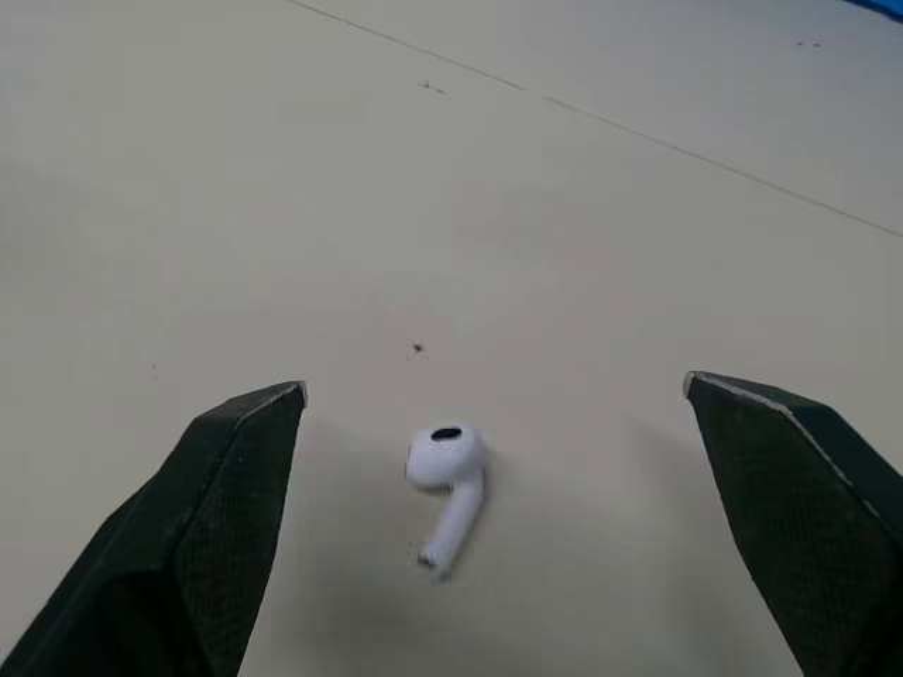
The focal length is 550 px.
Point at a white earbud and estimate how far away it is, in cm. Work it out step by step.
Position in the image: (446, 457)
Edges: (446, 426), (446, 573)
Apparent span = 573 - 426 = 147 px
True span ~ 3.3 cm
Depth = focal length * true span / apparent span = 550 * 3.3 / 147 = 12.3 cm
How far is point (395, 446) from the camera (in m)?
0.137
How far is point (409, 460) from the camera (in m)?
0.129
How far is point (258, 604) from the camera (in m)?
0.078
